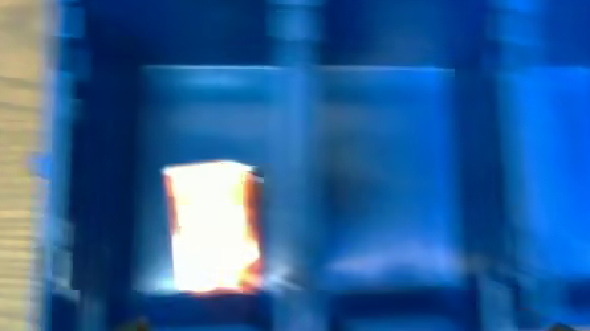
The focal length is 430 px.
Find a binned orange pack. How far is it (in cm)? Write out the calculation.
Position in the image: (210, 231)
Edge pixels: (211, 160), (220, 291)
Apparent size = √((220 - 211)² + (291 - 160)²) = 131 px
Physical size ≈ 6.7 cm
Distance from the camera = focal length · physical size / apparent size = 430 · 6.7 / 131 = 22.0 cm
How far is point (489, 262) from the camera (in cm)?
21.4
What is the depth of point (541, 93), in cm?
27.5
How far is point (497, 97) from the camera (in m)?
0.201
